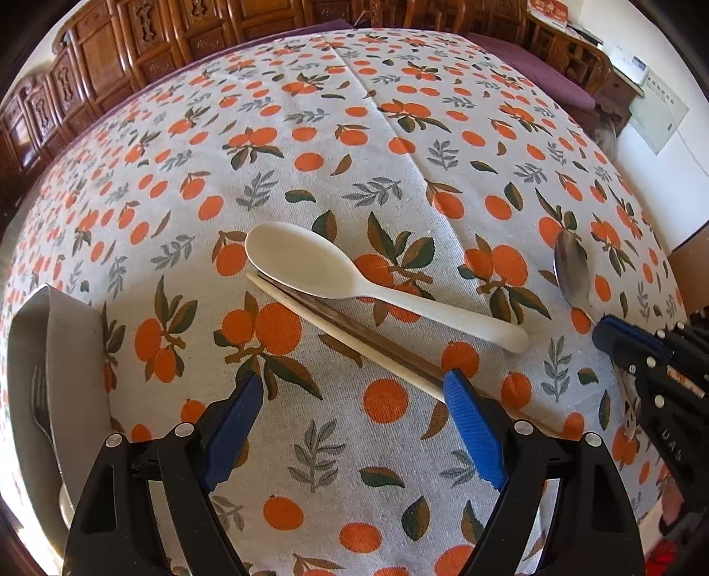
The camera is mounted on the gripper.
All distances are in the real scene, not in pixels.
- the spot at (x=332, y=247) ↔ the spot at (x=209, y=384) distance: 9.7 cm.
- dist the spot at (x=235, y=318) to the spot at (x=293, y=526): 11.5 cm.
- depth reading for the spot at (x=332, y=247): 13.8 cm.
